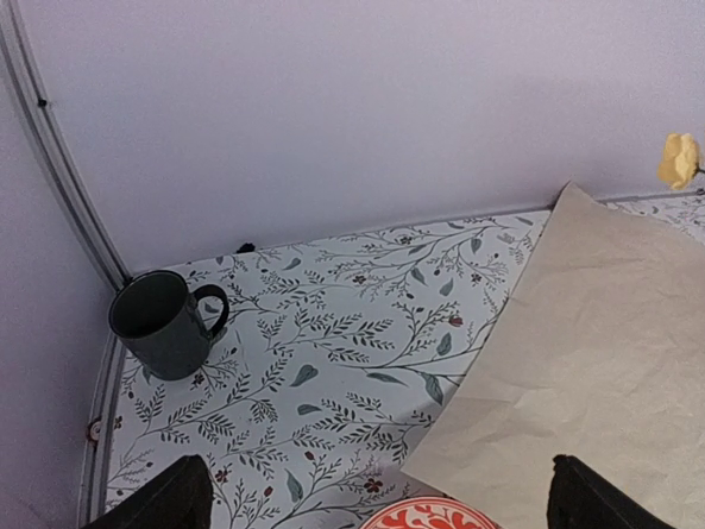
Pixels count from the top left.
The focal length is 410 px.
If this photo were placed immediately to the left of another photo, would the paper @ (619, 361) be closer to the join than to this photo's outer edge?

Yes.

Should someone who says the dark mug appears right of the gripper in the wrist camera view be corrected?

Yes.

